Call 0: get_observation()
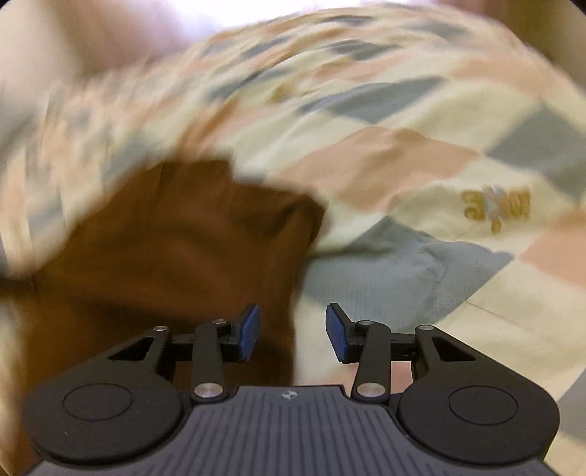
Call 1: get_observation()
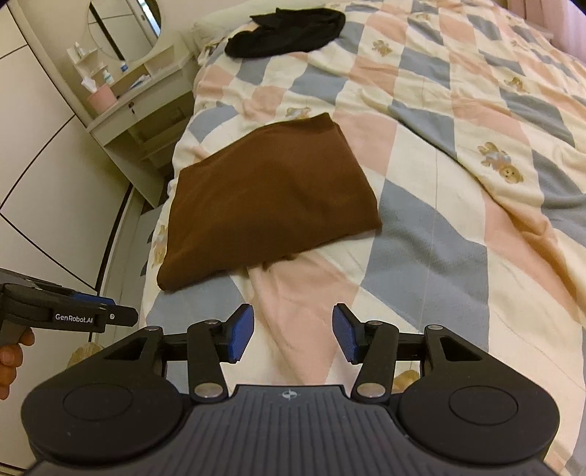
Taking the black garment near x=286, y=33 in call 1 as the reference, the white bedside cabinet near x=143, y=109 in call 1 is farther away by 0.407 m.
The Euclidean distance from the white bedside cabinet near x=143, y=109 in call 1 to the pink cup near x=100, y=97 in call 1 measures 0.279 m.
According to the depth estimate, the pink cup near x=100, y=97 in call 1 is 0.945 m from the camera.
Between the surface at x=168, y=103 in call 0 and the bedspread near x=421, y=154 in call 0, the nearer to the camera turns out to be the bedspread near x=421, y=154 in call 0.
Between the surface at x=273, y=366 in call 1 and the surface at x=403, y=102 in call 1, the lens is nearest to the surface at x=273, y=366 in call 1.
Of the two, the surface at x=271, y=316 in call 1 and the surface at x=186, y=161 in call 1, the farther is the surface at x=186, y=161 in call 1.
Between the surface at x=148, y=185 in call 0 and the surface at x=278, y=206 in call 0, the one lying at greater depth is the surface at x=148, y=185 in call 0.
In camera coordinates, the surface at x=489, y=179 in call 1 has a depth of 0.275 m.
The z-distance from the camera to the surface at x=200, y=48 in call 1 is 1.039 m.
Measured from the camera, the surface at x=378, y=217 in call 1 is 0.271 m away.
